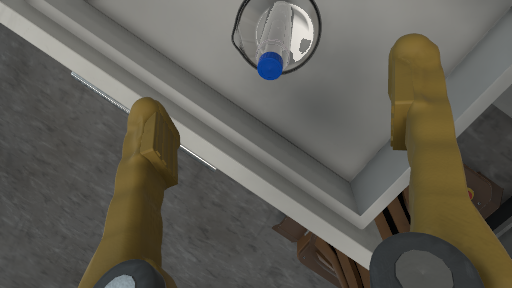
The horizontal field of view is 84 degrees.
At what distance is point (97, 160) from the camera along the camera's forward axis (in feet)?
3.787

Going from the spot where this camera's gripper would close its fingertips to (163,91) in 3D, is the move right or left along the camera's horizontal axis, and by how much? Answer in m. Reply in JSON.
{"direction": "left", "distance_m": 0.098}

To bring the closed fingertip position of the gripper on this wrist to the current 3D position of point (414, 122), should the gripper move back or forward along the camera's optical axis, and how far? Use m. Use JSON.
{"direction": "back", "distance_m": 0.050}

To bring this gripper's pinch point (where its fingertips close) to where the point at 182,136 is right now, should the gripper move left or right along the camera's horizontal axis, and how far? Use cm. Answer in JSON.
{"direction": "left", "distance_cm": 7.4}

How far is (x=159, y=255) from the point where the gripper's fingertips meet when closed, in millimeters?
81

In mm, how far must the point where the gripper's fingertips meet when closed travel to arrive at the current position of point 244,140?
154

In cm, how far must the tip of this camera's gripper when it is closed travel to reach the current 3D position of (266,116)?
22.0

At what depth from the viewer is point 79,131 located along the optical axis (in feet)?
3.689

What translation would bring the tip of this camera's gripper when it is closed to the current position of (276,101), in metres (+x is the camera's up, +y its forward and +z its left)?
(0.028, 0.211, -0.018)

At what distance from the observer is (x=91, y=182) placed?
1.194 metres

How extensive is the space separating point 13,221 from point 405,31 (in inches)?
67.72

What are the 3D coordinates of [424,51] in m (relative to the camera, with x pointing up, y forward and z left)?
(0.033, 0.102, -0.060)

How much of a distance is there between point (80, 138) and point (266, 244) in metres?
0.851

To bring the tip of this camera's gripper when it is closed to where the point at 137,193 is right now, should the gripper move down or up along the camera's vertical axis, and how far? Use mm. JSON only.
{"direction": "down", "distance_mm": 39}

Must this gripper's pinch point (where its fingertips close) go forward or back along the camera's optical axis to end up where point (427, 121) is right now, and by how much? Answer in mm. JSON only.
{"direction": "back", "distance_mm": 52}

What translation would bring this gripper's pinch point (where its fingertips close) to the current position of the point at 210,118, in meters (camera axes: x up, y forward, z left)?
(0.002, 0.150, 0.052)

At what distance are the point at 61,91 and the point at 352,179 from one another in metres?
1.144

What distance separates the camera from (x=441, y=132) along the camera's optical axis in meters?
0.078

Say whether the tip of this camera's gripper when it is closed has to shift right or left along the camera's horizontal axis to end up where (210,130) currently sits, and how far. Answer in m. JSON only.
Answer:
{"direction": "left", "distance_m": 0.052}

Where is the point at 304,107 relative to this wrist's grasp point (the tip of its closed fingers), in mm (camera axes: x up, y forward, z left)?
(21, 208, -51)
